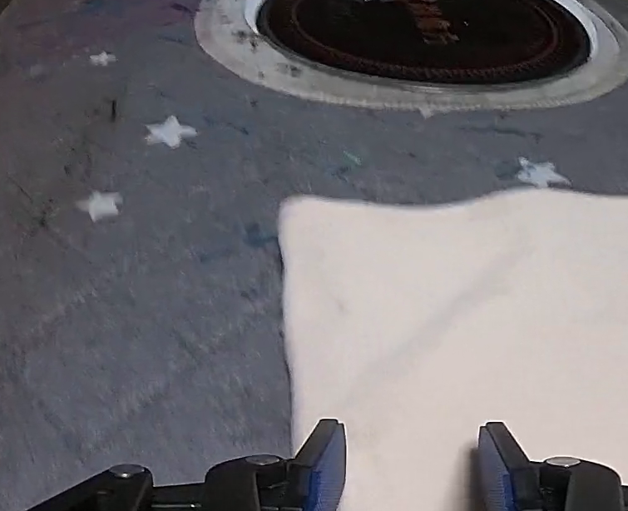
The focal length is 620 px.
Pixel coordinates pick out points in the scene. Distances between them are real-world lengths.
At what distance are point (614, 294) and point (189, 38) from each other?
307mm

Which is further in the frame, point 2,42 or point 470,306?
point 2,42

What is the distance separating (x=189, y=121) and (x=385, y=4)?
199 millimetres

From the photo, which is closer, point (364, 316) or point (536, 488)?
point (536, 488)

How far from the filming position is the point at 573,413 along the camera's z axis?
0.574 ft

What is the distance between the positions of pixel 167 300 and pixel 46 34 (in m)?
0.305

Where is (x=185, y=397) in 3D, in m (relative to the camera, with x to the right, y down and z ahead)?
(-0.043, 0.045, 0.194)

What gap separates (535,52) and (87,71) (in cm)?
28.8

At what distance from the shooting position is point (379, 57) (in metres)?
0.362

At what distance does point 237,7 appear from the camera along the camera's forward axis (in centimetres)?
42.5

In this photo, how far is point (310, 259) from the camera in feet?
0.715

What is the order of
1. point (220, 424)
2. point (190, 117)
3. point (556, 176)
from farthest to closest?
point (190, 117), point (556, 176), point (220, 424)

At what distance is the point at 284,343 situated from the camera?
208 mm

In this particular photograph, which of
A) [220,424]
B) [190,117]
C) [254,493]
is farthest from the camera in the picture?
[190,117]

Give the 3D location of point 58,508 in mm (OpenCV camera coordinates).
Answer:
(-39, 36, 81)

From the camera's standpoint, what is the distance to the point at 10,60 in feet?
1.278

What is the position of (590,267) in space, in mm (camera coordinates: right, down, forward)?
(104, 4, 217)

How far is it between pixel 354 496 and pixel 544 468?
6.6cm

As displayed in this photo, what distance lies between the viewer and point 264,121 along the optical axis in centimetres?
30.7

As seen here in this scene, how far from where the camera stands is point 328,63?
14.00 inches

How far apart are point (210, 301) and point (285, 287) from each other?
32 mm

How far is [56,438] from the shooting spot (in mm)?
184

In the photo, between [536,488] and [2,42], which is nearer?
[536,488]
